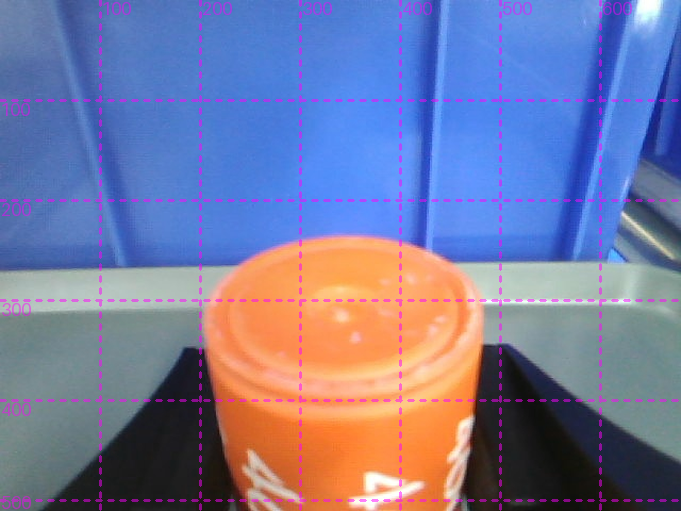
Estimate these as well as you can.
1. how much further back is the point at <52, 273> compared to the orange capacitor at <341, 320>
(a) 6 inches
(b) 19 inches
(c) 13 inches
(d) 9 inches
a
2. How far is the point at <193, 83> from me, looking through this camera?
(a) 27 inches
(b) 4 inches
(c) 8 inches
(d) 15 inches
c
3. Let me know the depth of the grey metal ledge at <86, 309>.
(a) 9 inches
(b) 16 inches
a
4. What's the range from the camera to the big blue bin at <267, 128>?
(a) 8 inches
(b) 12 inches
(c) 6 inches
a
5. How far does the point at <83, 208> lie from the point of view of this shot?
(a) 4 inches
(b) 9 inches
b
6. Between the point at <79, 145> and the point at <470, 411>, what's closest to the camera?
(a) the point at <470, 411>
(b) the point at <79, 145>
a
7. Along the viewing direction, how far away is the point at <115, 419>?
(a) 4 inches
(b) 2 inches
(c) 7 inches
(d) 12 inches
c
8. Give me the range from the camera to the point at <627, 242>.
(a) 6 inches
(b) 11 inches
b
